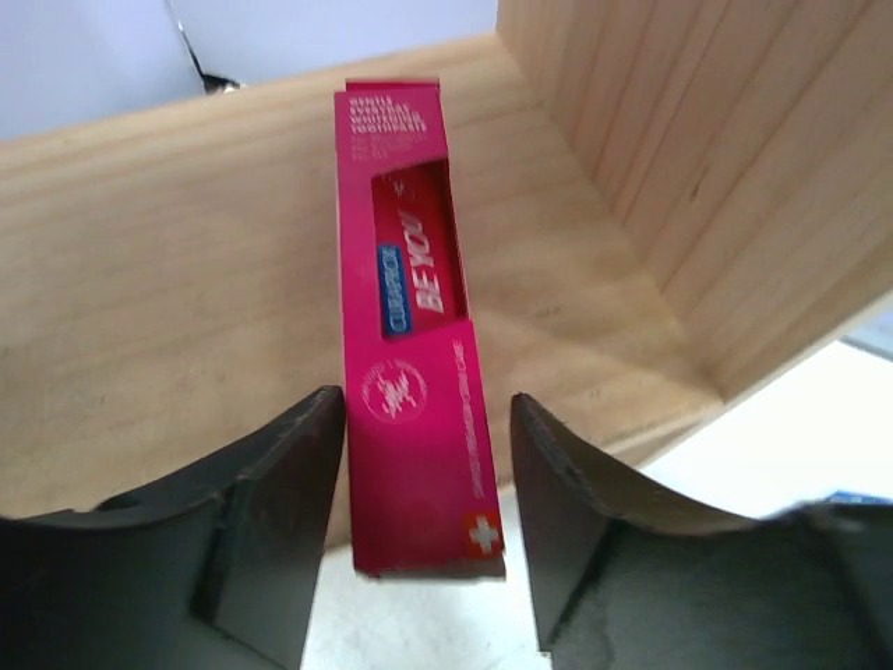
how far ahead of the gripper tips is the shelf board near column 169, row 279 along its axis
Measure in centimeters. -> 5.9 centimeters.
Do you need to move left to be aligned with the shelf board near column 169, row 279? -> Yep.
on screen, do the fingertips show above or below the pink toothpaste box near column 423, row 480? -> Above.
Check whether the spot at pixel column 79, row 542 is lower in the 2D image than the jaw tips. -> Yep.
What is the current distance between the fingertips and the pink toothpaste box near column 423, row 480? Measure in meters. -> 0.025 meters.
